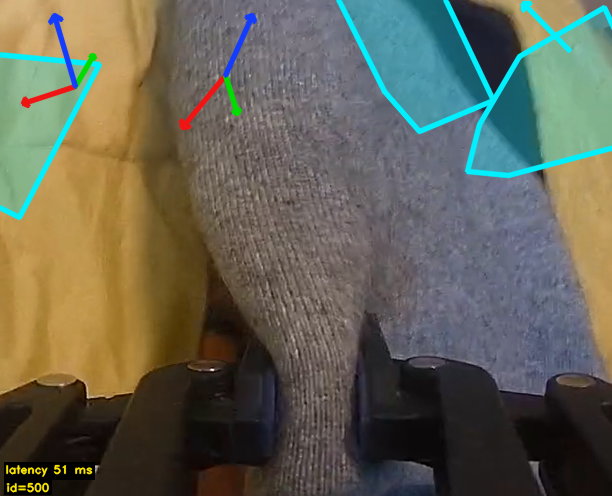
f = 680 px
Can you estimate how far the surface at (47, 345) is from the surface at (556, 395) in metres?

~0.117 m

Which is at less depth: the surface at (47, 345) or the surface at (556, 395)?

the surface at (556, 395)

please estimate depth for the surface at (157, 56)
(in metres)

~0.227 m

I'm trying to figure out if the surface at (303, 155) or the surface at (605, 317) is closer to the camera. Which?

the surface at (303, 155)

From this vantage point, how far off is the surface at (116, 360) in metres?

~0.168 m

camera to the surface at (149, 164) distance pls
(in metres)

~0.203 m

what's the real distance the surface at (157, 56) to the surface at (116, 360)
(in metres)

~0.112 m

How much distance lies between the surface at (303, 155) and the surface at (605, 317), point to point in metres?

~0.311 m

